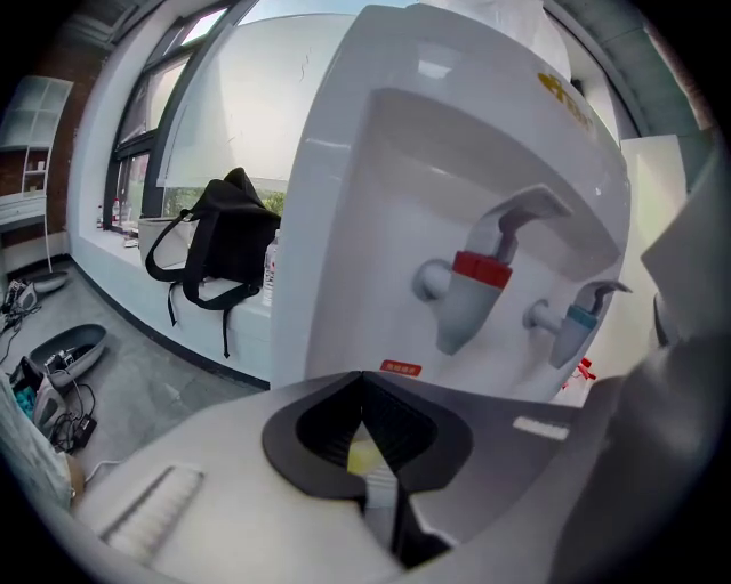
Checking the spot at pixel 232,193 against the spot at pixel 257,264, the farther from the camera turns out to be the spot at pixel 257,264.
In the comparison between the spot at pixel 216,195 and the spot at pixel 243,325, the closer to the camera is the spot at pixel 216,195.
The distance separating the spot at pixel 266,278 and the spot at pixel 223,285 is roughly 21 centimetres.
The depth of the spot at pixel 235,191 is 44 centimetres.
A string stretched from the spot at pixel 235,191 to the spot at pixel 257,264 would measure 27 centimetres.
